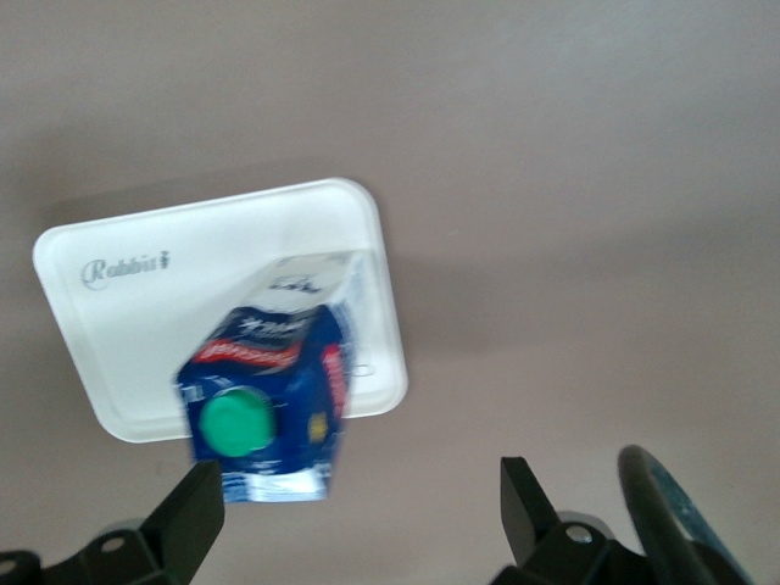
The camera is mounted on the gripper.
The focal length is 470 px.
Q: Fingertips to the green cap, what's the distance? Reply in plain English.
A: About 7.8 centimeters from the green cap.
